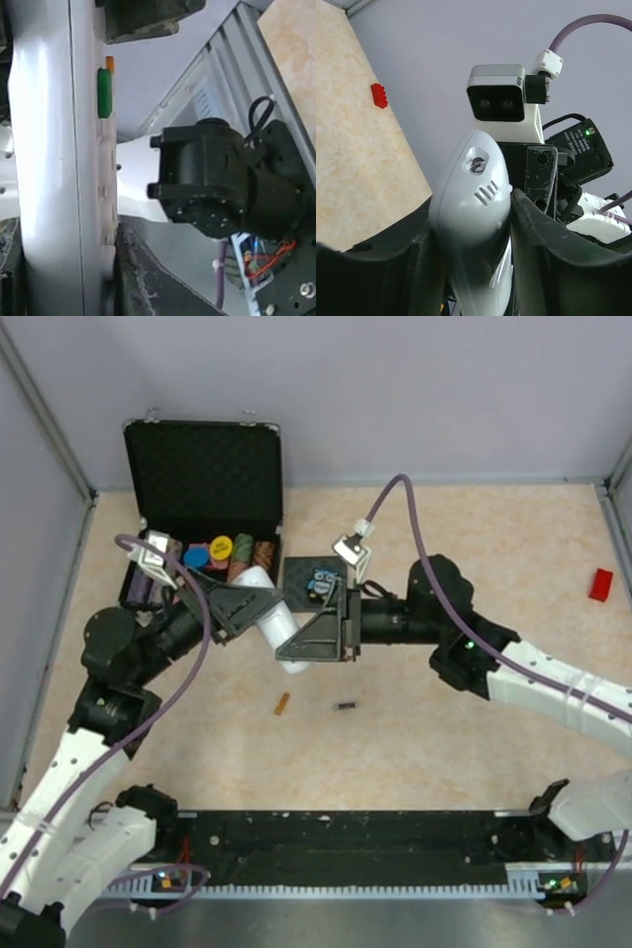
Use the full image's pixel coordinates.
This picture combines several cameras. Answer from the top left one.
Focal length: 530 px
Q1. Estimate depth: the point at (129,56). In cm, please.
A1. 75.2 centimeters from the camera.

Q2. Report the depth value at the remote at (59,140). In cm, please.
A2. 10.2 centimeters or so.

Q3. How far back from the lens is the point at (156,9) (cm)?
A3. Its depth is about 11.0 centimeters.

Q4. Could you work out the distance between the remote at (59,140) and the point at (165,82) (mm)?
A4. Approximately 703 millimeters.

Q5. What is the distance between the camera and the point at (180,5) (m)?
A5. Looks like 0.099 meters.

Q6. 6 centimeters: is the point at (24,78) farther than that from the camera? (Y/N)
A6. Y

